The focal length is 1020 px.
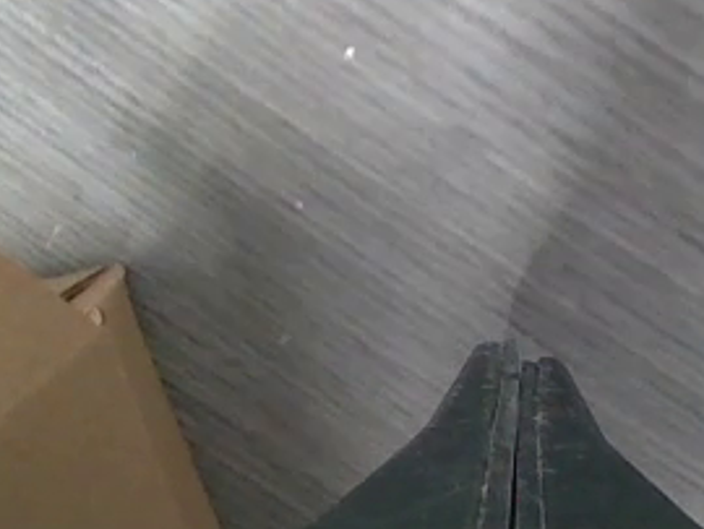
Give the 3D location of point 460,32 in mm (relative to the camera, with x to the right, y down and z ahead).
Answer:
(16, -33, 146)

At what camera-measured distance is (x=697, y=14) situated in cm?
13.4

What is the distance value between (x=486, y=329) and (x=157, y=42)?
0.220 feet

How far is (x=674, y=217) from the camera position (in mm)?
144

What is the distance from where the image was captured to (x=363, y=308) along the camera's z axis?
166mm

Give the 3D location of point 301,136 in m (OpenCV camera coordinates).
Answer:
(-0.007, -0.020, 0.160)

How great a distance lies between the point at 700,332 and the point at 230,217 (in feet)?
0.250

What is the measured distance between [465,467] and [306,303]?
0.248ft

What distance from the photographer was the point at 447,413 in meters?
0.116

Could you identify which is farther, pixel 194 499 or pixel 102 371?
pixel 194 499

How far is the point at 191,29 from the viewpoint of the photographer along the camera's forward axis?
161 mm

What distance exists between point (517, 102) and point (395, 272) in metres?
0.034

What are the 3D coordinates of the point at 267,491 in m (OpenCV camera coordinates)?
(-0.014, 0.040, 0.185)

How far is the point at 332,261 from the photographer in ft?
0.543

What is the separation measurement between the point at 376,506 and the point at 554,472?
0.057ft

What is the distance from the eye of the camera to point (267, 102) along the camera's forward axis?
160 millimetres

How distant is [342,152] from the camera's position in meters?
0.159

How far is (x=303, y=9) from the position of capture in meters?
0.153
